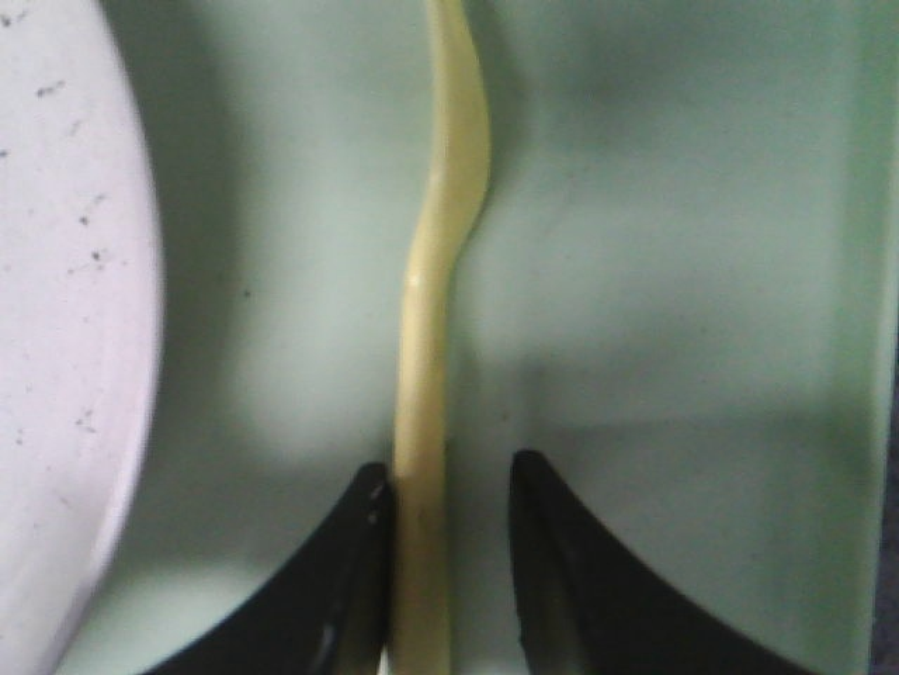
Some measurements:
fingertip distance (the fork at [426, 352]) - 3cm
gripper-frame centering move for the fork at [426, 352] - left 1cm, up 3cm
